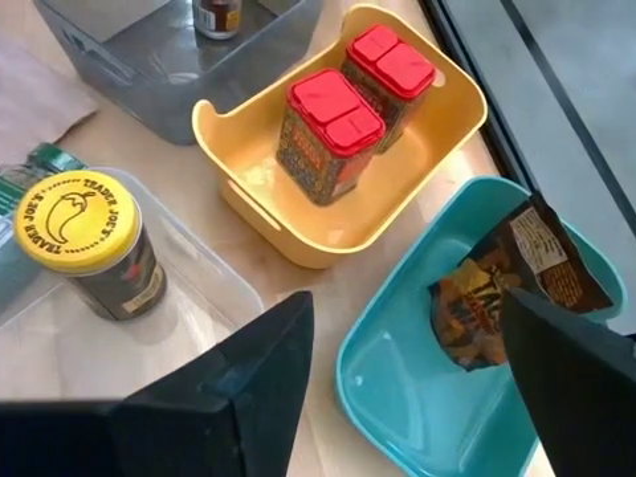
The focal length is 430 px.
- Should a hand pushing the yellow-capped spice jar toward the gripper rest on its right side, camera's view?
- no
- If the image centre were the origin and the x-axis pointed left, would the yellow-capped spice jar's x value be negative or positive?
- positive
